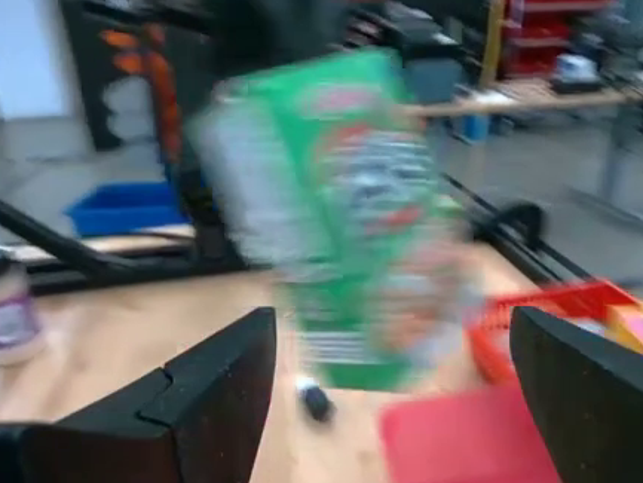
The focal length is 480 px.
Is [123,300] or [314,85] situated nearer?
[314,85]

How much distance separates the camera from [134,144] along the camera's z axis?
8.510 ft

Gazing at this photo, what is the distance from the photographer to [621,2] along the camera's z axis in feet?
14.350

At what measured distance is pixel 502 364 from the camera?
34.6cm

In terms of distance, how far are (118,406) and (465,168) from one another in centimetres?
393.9

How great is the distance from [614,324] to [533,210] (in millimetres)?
396

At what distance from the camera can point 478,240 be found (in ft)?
2.124

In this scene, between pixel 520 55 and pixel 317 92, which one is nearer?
pixel 317 92

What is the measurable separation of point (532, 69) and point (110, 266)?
477.5cm

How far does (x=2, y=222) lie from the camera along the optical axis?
548 mm

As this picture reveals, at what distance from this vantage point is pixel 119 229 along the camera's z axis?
6.927ft

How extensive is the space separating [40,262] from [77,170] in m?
3.845

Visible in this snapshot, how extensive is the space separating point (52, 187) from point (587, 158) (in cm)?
416.6

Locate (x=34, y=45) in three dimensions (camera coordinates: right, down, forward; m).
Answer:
(-2.771, -1.899, 4.760)

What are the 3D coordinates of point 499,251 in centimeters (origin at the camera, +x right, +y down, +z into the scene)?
(23.2, 1.4, 61.4)

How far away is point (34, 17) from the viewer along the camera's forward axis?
466.9 cm

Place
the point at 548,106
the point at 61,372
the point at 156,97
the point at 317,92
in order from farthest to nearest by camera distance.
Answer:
the point at 156,97
the point at 548,106
the point at 61,372
the point at 317,92

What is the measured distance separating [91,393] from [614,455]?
441 millimetres

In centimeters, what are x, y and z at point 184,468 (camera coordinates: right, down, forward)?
(-1.8, 2.9, 6.2)

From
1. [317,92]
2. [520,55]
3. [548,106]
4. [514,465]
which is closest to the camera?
[317,92]

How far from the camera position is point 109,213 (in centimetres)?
208.9

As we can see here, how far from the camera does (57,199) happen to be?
3.374 m

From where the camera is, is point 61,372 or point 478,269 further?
point 478,269
